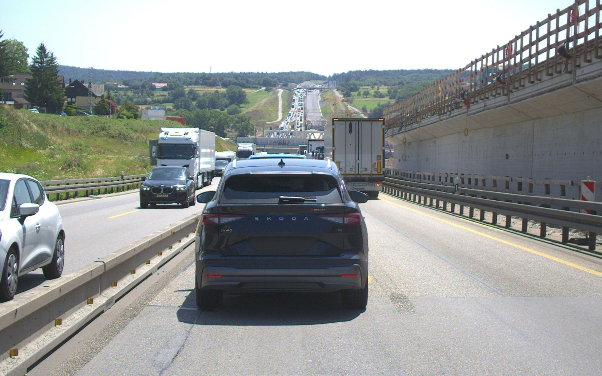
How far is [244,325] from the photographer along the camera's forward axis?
34.0 feet

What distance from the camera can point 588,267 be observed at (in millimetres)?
16645

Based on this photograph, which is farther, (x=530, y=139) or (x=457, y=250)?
(x=530, y=139)

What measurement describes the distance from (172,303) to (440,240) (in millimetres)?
11400

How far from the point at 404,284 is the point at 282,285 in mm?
4100

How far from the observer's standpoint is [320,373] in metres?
7.98

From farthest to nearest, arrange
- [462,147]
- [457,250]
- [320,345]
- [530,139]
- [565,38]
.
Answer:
[462,147]
[530,139]
[565,38]
[457,250]
[320,345]

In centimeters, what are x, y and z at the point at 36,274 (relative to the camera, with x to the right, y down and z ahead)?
(-315, 108, 1287)

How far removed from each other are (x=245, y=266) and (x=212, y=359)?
198cm

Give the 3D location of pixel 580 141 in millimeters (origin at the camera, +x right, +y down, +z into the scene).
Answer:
(9381, -1409, 35784)

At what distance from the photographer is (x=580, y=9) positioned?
31662 millimetres

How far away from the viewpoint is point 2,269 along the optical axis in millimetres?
12356

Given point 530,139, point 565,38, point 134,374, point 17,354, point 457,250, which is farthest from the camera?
point 530,139

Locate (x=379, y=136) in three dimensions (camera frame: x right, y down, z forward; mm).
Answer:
(3925, -2322, 52498)

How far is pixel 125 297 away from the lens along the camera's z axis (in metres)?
11.9

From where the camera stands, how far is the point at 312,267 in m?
10.4

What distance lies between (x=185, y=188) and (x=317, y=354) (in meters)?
32.4

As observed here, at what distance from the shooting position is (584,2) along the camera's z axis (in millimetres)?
30784

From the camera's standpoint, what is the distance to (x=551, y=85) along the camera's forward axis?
117 ft

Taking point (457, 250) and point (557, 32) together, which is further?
point (557, 32)

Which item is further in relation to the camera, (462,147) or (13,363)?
(462,147)

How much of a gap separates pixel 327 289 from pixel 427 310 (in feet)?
5.24

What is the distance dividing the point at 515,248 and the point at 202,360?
42.5ft
